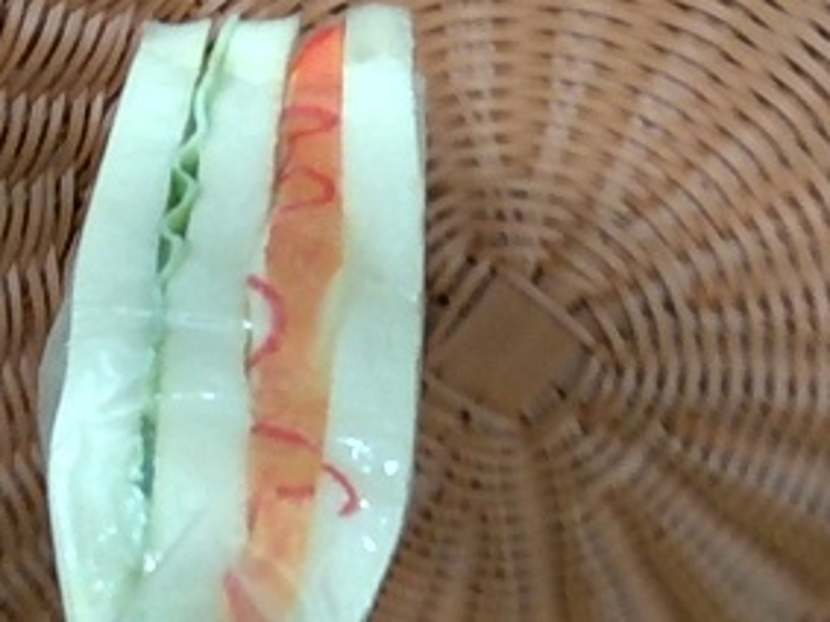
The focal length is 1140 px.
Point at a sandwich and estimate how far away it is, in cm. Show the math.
Position in the image: (227, 418)
Endpoints: (51, 512), (400, 535)
Size in pixels = √((400 − 51)² + (535 − 512)²) = 350 px
Physical size ≈ 4.5 cm
Distance from the camera = focal length × physical size / size in pixels = 1140 × 4.5 / 350 = 14.7 cm
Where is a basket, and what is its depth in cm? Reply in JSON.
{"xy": [696, 110], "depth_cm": 25.1}
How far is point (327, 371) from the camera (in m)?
0.154
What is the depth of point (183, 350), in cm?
15.6
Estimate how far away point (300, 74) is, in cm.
18.2
